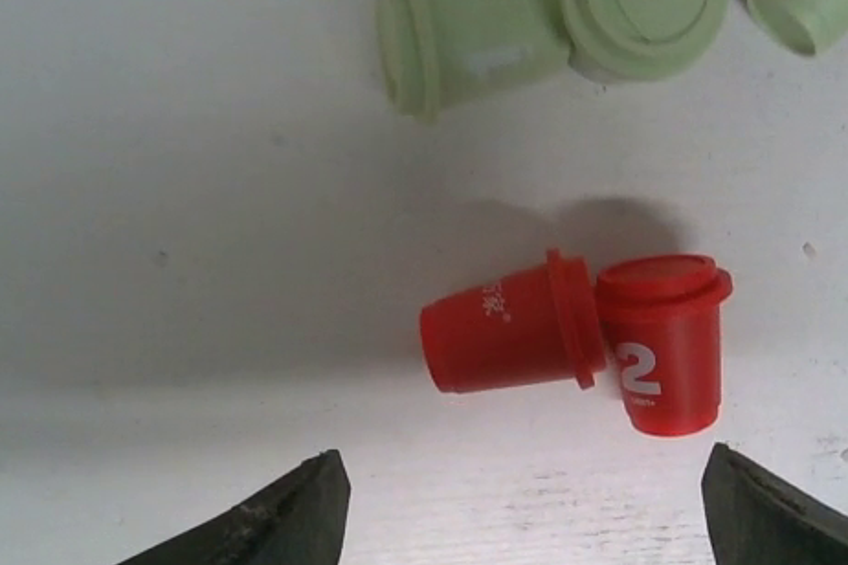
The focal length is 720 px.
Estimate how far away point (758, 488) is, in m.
0.115
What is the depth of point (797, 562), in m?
0.098
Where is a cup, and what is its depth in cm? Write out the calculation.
Position in the image: (658, 303)
Edges: (610, 345), (720, 345)
Span in pixels = 720 - 610 = 110 px
Physical span ~ 2.7 cm
Distance from the camera = focal length * physical span / span in pixels = 720 * 2.7 / 110 = 17.7 cm
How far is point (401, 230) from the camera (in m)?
0.198
